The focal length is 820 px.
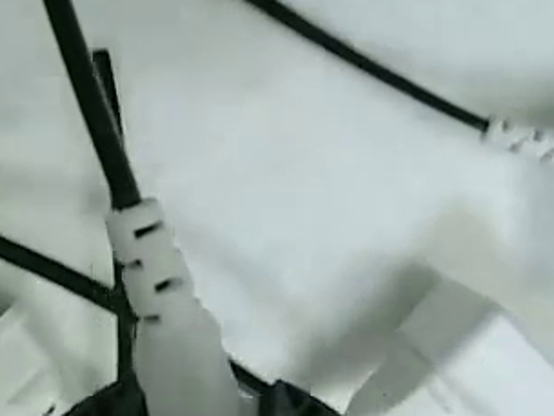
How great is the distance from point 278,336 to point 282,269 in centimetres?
1.8

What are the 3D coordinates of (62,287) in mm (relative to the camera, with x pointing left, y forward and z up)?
(50, 191, -19)

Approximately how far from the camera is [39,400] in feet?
0.643

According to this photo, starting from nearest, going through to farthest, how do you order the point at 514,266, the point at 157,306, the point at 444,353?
the point at 157,306
the point at 444,353
the point at 514,266

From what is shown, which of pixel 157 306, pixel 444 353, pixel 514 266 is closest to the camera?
pixel 157 306

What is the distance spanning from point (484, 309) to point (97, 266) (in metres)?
0.090

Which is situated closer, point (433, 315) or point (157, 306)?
point (157, 306)

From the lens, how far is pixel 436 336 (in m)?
0.189

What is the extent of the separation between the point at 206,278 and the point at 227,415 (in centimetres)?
8.4

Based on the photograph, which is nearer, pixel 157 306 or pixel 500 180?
pixel 157 306

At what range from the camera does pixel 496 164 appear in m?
0.215

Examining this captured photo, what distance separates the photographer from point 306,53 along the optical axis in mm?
201

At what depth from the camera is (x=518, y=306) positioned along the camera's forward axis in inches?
8.74

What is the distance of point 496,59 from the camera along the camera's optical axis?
0.699ft

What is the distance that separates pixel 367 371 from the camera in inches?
8.45

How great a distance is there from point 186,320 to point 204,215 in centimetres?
8.3

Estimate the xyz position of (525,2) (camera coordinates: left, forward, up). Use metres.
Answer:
(-0.061, 0.213, 0.050)

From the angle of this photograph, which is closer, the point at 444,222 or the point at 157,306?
the point at 157,306

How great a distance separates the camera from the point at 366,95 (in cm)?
20.6

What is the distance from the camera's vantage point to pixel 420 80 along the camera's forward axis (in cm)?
20.9

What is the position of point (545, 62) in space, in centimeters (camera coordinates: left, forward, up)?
(-6.7, 21.6, 3.6)

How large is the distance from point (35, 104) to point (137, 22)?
0.030 m

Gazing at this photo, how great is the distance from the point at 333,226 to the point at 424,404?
0.049 meters
